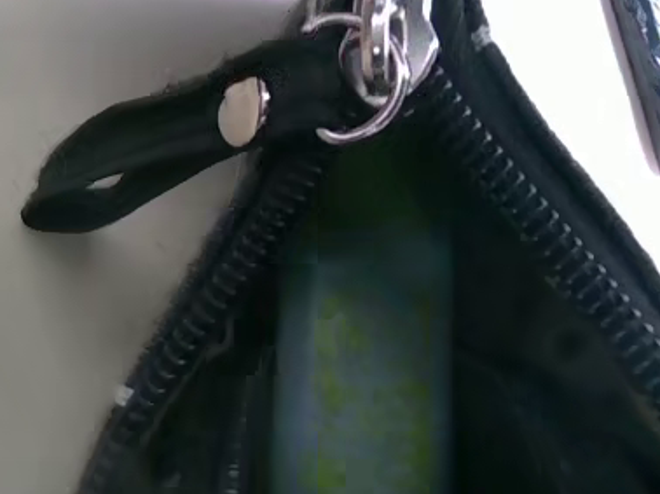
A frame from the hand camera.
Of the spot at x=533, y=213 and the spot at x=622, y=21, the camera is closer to the spot at x=533, y=213.
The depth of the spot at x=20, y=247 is four inches.
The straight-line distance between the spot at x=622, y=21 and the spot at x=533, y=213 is fifteen inches.
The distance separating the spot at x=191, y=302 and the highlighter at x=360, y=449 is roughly one inch.
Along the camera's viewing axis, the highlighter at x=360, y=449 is three inches out.
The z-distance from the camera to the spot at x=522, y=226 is three inches.
